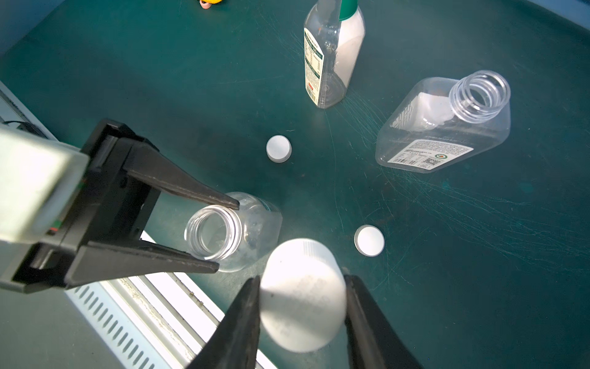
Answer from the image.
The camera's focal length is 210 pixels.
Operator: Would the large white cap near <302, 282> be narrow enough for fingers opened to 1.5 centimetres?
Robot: no
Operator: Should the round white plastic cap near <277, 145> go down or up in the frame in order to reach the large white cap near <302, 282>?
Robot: down
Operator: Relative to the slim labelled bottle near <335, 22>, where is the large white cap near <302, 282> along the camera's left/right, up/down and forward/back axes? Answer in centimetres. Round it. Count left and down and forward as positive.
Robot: 4, 19, -14
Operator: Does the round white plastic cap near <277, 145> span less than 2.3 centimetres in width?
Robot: no
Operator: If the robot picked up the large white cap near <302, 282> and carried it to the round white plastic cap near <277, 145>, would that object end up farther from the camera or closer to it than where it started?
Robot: farther
